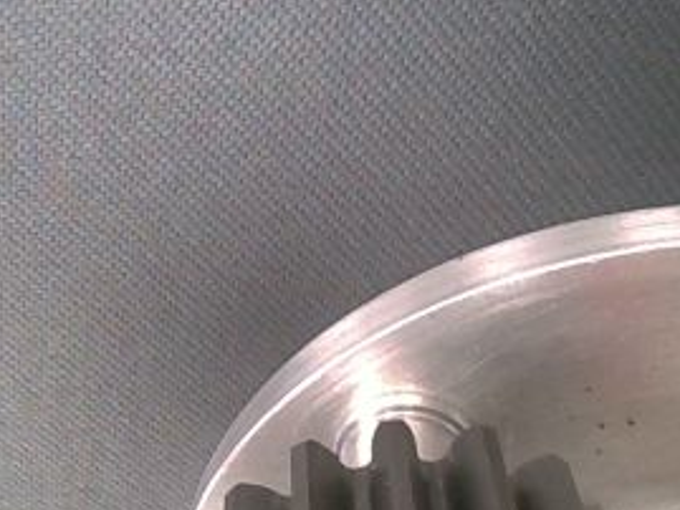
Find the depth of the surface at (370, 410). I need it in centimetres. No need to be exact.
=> Roughly 11 centimetres
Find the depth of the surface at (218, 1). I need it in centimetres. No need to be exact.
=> Roughly 10 centimetres
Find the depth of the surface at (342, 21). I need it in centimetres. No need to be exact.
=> Roughly 10 centimetres
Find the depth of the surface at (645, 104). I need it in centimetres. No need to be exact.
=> Roughly 10 centimetres
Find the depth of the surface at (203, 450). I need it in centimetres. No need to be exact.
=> Roughly 13 centimetres
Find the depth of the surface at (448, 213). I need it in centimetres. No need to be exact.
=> Roughly 11 centimetres
